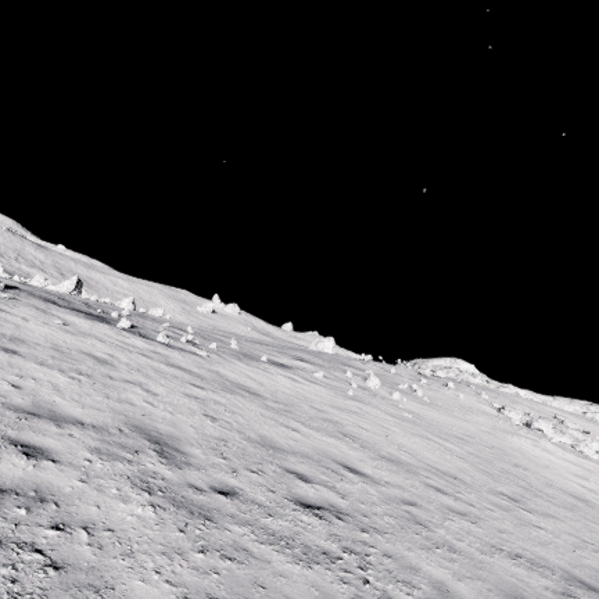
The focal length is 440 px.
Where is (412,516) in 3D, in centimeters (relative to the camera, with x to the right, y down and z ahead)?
(191, 364, 798)

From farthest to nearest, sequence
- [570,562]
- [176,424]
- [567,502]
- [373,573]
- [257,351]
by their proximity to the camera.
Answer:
[257,351]
[567,502]
[570,562]
[176,424]
[373,573]

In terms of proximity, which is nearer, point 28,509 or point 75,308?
point 28,509

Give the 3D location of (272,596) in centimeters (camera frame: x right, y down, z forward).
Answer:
(-24, 263, 427)

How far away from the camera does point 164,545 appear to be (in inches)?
172

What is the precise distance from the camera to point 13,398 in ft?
20.9

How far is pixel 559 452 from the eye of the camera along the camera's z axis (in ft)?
69.4

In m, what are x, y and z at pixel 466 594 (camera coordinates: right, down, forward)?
(2.08, 3.64, 5.98)

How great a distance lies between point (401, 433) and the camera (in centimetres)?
1455

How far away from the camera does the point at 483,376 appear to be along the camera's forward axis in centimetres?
4034

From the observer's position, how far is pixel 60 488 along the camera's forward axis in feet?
15.2

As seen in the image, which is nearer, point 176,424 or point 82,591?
point 82,591

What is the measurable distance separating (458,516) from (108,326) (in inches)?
448

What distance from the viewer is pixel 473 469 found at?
13.6 meters

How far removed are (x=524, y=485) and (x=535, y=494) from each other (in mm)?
476

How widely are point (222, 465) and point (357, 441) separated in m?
5.51

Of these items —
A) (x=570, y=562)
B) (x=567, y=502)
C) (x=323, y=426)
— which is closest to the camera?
(x=570, y=562)

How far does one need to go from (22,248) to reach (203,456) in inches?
3174

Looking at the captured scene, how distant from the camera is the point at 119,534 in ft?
14.0

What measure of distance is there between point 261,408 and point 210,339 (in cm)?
962

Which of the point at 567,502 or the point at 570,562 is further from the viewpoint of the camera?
the point at 567,502

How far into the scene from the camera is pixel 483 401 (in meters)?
26.8

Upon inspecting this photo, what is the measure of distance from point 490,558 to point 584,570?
9.38ft
